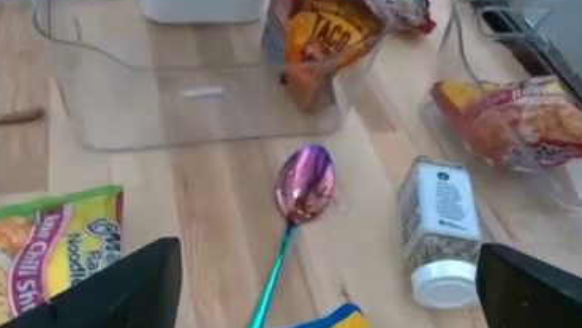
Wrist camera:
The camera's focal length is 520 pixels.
**Question:** Which direction, right or left, do you sweep the jar seen at x=440, y=235 to get it closer to the gripper, as the camera sees it?
(1) right (2) left
**Answer:** 2

**Question:** Suppose a camera move to centre the jar seen at x=440, y=235 is too large. Which side of centre will the jar seen at x=440, y=235 end up on, left or right?
(1) left (2) right
**Answer:** 1

